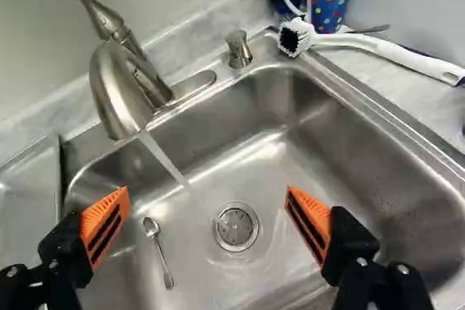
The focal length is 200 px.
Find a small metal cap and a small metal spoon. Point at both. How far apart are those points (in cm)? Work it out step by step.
Small metal cap: at (238, 52), depth ≈ 41.1 cm
Small metal spoon: at (157, 247), depth ≈ 50.0 cm
Gap in the image plane ≈ 48.8 cm
Depth gap = 50.0 − 41.1 = 8.9 cm
Straight-line distance = √(gap in the image plane² + depth gap²) = √(48.8² + 8.9²) = 49.6 cm
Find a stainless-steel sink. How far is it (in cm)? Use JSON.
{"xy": [297, 149], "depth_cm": 50.2}
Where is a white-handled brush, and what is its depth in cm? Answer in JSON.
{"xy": [415, 60], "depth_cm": 29.7}
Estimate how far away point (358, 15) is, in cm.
37.1
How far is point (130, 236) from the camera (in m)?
0.494
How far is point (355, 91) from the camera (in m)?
0.323
